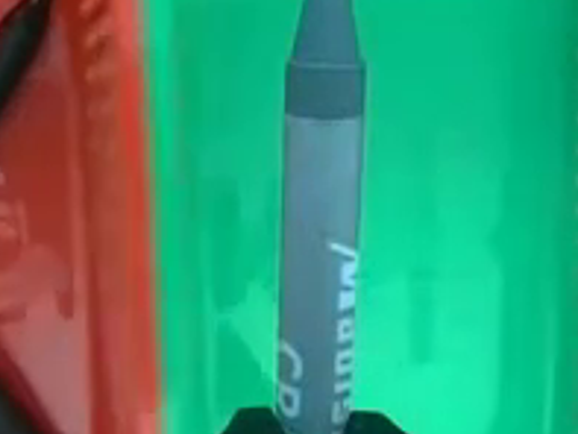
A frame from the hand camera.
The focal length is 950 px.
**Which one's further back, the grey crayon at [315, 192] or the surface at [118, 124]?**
In this photo, of the grey crayon at [315, 192] and the surface at [118, 124], the more distant one is the surface at [118, 124].

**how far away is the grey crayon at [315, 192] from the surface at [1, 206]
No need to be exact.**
As the crow flies, the surface at [1, 206] to the grey crayon at [315, 192] is 13cm.

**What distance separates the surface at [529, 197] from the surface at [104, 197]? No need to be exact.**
The Euclidean distance from the surface at [529, 197] to the surface at [104, 197] measures 10cm.

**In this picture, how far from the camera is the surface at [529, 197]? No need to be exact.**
The camera's distance to the surface at [529, 197] comes out to 23cm.

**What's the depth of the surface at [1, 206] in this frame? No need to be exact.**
The surface at [1, 206] lies at roughly 21cm from the camera.

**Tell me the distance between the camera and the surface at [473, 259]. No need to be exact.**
Judging by eye, the surface at [473, 259] is 23cm from the camera.

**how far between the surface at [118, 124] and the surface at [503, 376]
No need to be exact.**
The surface at [118, 124] and the surface at [503, 376] sit about 12cm from each other.

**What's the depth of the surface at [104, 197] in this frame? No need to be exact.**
The estimated depth of the surface at [104, 197] from the camera is 21cm.

